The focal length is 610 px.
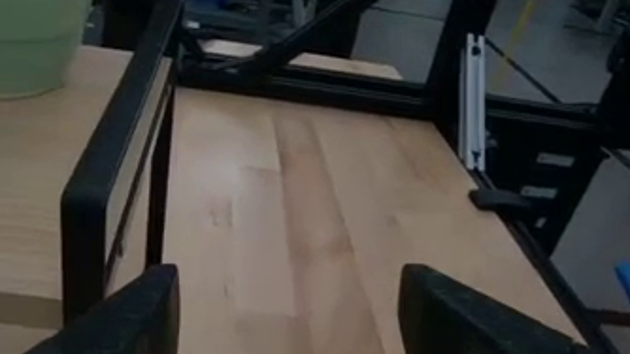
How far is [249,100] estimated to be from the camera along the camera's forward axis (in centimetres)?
67.6

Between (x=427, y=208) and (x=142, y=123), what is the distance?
395 millimetres

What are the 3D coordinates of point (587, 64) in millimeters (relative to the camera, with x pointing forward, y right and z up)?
(3562, 1485, 617)

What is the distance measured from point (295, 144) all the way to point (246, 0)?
269.8 centimetres

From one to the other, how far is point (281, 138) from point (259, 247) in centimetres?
19.1

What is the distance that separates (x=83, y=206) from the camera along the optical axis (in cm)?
14.0

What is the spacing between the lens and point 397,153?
0.641m

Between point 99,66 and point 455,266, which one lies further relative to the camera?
point 455,266

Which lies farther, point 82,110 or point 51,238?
point 82,110

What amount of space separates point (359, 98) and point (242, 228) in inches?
11.98

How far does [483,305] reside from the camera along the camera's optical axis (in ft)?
0.293

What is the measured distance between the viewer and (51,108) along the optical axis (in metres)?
0.241

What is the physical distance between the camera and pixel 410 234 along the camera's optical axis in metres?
0.510

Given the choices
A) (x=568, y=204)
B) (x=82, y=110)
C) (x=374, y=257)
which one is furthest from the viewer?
(x=568, y=204)

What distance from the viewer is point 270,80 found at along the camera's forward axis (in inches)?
27.35

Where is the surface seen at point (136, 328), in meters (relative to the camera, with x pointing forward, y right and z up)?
(0.076, -0.023, -0.020)

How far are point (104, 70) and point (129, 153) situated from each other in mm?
134

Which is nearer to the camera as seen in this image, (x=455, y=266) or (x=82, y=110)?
(x=82, y=110)

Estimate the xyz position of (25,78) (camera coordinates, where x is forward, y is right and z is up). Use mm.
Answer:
(240, -119, 41)

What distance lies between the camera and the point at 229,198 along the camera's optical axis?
0.494m

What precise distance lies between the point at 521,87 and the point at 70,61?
313.1cm

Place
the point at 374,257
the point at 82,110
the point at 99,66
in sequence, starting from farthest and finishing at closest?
the point at 374,257 → the point at 99,66 → the point at 82,110

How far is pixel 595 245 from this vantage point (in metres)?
2.360
